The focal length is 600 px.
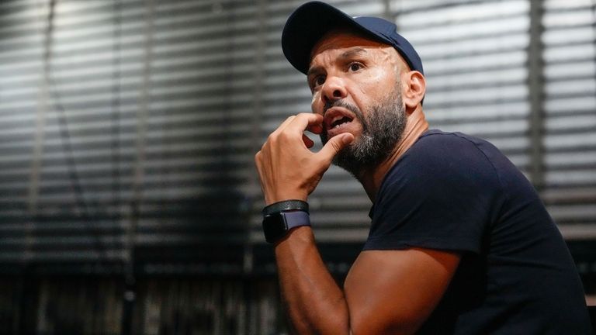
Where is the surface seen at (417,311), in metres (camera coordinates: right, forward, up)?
(0.23, 1.18, -0.28)

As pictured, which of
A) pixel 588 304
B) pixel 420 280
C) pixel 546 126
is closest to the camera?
pixel 420 280

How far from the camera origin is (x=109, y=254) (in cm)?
345

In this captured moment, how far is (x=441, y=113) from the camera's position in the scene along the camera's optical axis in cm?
302

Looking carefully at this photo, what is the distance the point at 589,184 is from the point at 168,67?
2368 millimetres

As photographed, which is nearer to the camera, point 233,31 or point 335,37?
point 335,37

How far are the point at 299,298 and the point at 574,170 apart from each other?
1.98 meters

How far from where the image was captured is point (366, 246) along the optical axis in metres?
1.28

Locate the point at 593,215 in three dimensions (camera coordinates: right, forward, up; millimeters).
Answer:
(1312, 2684, -212)

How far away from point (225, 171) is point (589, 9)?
2012 mm

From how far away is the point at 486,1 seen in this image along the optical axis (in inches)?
120

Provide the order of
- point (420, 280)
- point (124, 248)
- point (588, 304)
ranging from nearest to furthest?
point (420, 280)
point (588, 304)
point (124, 248)

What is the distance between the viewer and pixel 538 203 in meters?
1.32

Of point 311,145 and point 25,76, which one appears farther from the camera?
point 25,76

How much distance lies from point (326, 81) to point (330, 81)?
34 millimetres

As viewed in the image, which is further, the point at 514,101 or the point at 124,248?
the point at 124,248

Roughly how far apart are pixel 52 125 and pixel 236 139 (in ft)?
4.09

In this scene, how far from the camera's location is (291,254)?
134 centimetres

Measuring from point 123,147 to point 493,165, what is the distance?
107 inches

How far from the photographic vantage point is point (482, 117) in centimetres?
293

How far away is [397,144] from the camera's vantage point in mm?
1580

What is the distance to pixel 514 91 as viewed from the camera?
9.51 ft

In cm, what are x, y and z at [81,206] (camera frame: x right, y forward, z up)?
(-128, 358, -23)
